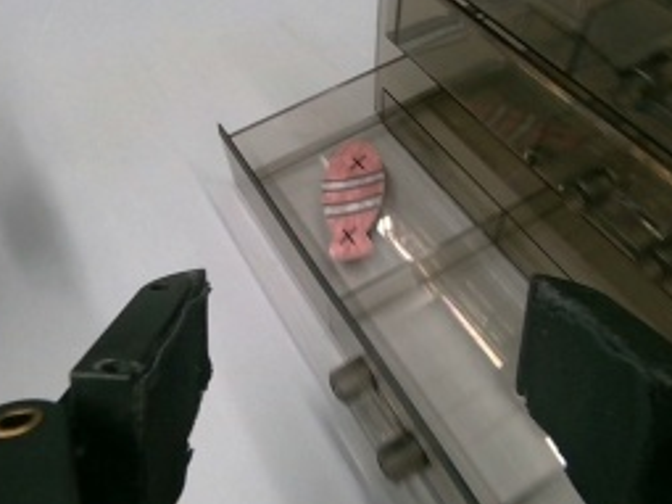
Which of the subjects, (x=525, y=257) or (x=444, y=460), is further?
(x=525, y=257)

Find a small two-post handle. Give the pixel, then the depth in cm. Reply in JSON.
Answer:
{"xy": [375, 415], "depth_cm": 15.8}

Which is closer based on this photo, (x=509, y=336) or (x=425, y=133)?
(x=509, y=336)

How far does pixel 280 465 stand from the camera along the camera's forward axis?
16.4cm

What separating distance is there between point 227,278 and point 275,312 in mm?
23

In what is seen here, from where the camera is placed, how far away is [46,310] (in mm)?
198

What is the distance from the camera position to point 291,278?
0.663 feet

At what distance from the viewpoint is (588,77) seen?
0.147m

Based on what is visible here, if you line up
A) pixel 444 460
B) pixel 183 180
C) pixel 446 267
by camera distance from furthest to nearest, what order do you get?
1. pixel 183 180
2. pixel 446 267
3. pixel 444 460

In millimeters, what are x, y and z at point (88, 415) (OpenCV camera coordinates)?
(-28, 18, 62)

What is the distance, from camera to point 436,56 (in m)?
0.200

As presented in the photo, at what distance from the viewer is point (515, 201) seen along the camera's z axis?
214 millimetres

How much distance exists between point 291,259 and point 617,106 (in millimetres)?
105

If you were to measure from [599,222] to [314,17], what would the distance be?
0.634 ft

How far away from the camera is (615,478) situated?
0.235 feet

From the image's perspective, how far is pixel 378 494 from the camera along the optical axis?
0.159 m

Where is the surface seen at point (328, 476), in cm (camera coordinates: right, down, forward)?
(-0.2, 6.4, 16.2)

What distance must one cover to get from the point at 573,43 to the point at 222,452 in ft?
0.482
